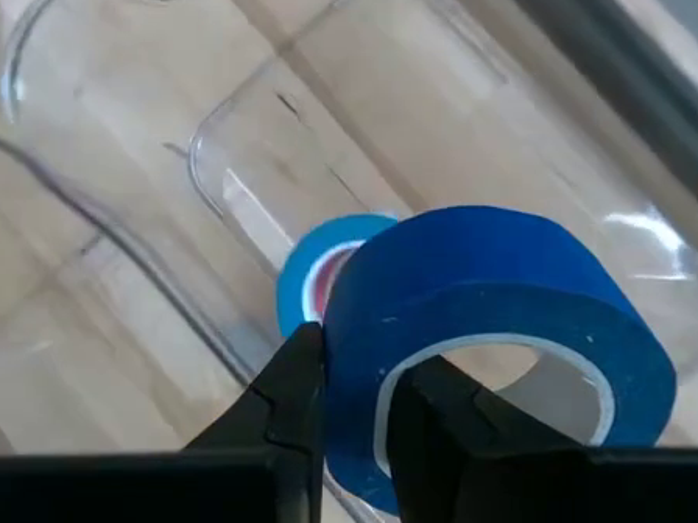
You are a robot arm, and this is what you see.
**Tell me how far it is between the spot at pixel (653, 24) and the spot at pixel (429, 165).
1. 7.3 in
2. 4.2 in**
2. 4.2 in

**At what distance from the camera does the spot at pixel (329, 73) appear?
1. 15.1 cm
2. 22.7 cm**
2. 22.7 cm

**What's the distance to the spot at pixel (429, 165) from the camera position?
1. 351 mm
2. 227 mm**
2. 227 mm

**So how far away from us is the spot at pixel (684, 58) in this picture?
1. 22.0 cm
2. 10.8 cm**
1. 22.0 cm

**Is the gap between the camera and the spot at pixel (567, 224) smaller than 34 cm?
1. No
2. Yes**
2. Yes

